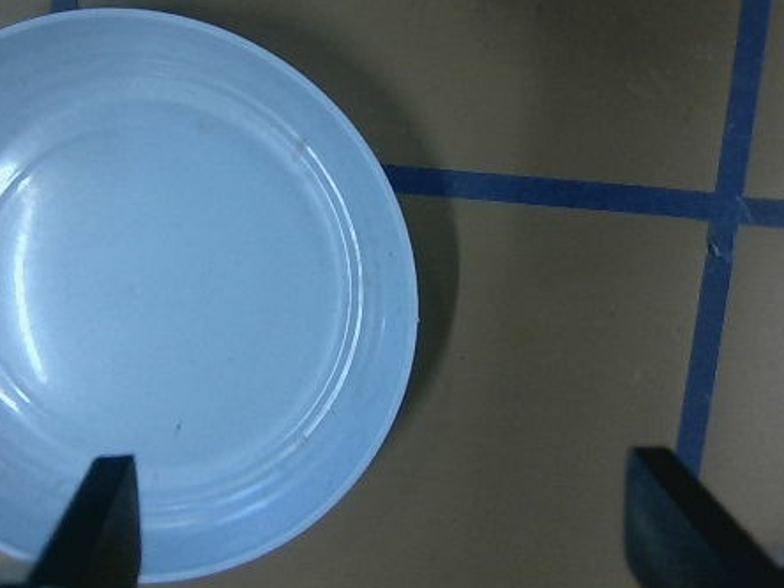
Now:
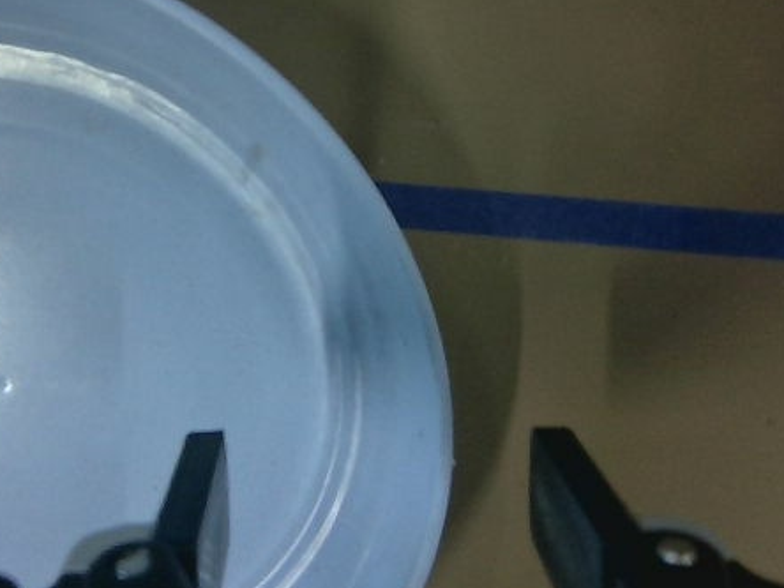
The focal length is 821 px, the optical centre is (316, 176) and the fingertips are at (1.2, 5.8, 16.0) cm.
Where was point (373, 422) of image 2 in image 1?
[369, 310]
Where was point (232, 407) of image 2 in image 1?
[282, 304]
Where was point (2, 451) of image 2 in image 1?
[133, 334]
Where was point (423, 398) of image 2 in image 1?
[400, 288]
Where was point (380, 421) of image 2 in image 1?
[374, 308]
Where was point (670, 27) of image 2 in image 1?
[539, 73]
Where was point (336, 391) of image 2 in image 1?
[347, 292]
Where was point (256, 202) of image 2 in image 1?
[301, 172]
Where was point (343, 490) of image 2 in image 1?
[350, 358]
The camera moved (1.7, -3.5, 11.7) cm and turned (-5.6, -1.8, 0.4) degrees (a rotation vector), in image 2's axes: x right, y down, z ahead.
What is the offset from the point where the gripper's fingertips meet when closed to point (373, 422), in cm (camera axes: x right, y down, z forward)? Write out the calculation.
Match in image 1: (369, 310)
Lens distortion: small
Corrected for the turn = (369, 310) rotated by (5.6, 1.8, -0.4) degrees = (395, 228)
Parallax in y = 228 - 422 = -194 px
Pixels from centre = 228 - 176 = 52 px
Depth = (focal length * move down - pixels from centre * move ahead) / parallax = (821 * (-3.5) - 52 * 11.7) / (-194) = (-2873.5 - 608.4) / (-194) = -3481.9 / (-194) = 17.9 cm
Right of the camera = (x - centre x) * depth / focal length = (373 - 316) * 17.9 / 821 = 1.2 cm
Down from the camera = (y - centre y) * depth / focal length = (422 - 176) * 17.9 / 821 = 5.4 cm
From the fingertips = (right, down, depth) - fingertips = (1.2, 5.4, 17.9) - (1.2, 5.8, 16.0) = (0.0, -0.4, 1.9) cm
Would the fingertips close on that exact spot? no
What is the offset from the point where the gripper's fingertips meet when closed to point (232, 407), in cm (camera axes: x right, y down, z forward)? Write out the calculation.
Match in image 1: (282, 304)
Lens distortion: small
Corrected for the turn = (282, 304) rotated by (5.6, 1.8, -0.4) degrees = (309, 223)
Parallax in y = 223 - 407 = -184 px
Pixels from centre = 223 - 176 = 47 px
Depth = (focal length * move down - pixels from centre * move ahead) / parallax = (821 * (-3.5) - 47 * 11.7) / (-184) = (-2873.5 - 549.9) / (-184) = -3423.4 / (-184) = 18.6 cm
Right of the camera = (x - centre x) * depth / focal length = (232 - 316) * 18.6 / 821 = -1.9 cm
Down from the camera = (y - centre y) * depth / focal length = (407 - 176) * 18.6 / 821 = 5.2 cm
From the fingertips = (right, down, depth) - fingertips = (-1.9, 5.2, 18.6) - (1.2, 5.8, 16.0) = (-3.1, -0.6, 2.6) cm
Would the fingertips close on that exact spot? no
